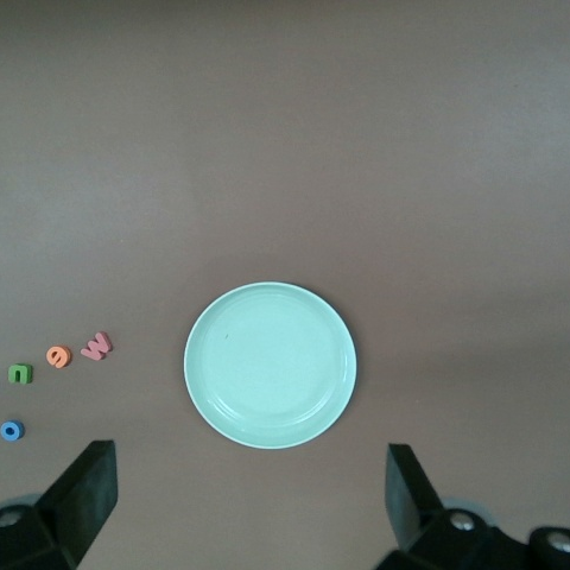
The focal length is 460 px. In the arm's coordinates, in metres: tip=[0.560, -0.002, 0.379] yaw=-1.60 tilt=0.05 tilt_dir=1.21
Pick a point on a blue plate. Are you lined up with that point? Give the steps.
Blue plate: at (271, 355)
Going straight down, the gripper lands at: (289, 306)
Error right in the picture ~ -0.023 m
Error up in the picture ~ -0.060 m
Picture right, in the arm's axes = (cos(yaw), sin(yaw)) = (cos(-1.60), sin(-1.60)) = (-0.029, -1.000)
Picture up, in the arm's axes = (-sin(yaw), cos(yaw)) = (1.000, -0.029)
Move = error right * picture right + error up * picture up = -0.023 * (-0.029, -1.000) + (-0.060) * (1.000, -0.029) = (-0.059, 0.025) m
Goal = tip + move = (0.560, -0.002) + (-0.059, 0.025) = (0.501, 0.023) m
Length of the move = sqrt((-0.059)**2 + 0.025**2) = 0.064 m
Lined up (within 0.02 m)? 0.064 >= 0.02, so no
